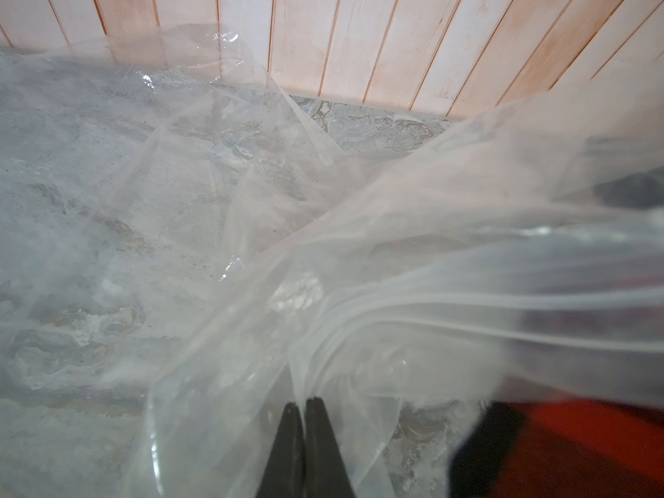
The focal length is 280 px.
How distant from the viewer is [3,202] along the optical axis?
0.202 m

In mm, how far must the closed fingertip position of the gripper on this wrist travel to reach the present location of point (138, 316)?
162

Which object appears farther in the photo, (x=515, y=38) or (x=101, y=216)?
(x=515, y=38)

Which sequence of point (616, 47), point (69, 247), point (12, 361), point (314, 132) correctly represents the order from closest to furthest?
1. point (12, 361)
2. point (69, 247)
3. point (314, 132)
4. point (616, 47)

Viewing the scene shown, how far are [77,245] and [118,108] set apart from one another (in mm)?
164

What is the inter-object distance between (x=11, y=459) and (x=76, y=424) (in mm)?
31

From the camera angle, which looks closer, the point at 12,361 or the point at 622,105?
the point at 12,361

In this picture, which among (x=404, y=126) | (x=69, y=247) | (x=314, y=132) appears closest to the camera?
(x=69, y=247)

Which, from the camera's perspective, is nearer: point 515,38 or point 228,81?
point 228,81

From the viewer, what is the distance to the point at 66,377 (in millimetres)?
160

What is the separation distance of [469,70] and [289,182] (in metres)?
0.318

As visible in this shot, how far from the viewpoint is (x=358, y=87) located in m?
0.412

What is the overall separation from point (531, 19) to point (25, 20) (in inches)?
24.06

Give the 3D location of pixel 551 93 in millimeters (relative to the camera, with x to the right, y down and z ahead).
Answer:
(329, -221, 464)

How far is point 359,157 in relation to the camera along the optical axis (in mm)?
333

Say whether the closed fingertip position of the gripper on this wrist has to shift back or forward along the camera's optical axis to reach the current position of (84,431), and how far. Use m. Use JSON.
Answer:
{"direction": "forward", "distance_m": 0.056}

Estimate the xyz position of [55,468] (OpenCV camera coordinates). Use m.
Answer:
(-0.156, 0.116, 0.139)

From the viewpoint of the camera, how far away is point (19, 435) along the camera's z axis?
0.141 meters

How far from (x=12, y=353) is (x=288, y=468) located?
0.218m

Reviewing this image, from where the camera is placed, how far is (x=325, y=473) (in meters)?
0.063

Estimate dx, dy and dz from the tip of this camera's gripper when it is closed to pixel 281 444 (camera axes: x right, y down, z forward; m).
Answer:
(-0.004, -0.004, -0.023)

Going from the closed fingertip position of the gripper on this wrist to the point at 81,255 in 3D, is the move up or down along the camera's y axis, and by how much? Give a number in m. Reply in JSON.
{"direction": "up", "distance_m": 0.047}

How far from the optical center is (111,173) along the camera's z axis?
241 millimetres

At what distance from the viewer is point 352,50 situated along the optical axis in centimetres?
37.3

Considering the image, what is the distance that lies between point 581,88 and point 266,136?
48.5 centimetres

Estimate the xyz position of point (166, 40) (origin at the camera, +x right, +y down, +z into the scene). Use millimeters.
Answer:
(-208, -243, 332)

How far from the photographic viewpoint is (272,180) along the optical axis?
282 mm
